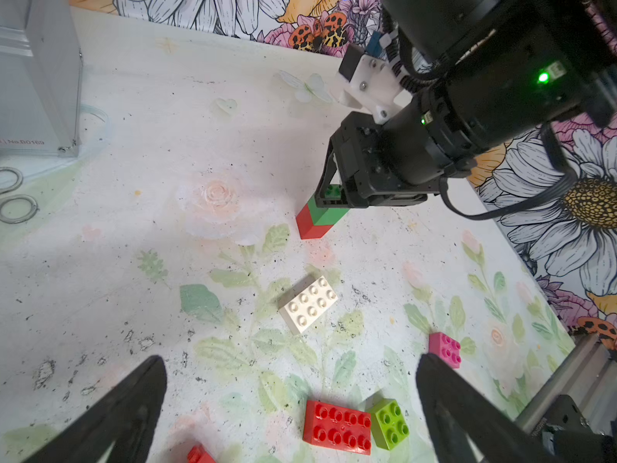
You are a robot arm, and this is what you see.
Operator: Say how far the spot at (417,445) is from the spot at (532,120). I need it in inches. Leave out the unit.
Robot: 12.5
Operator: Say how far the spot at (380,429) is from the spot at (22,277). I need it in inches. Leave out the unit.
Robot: 14.0
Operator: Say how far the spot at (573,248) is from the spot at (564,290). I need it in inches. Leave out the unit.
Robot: 3.5
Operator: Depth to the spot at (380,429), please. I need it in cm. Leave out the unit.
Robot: 27.2
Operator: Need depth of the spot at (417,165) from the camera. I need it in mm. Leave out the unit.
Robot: 197
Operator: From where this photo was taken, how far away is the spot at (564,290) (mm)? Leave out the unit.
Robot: 580
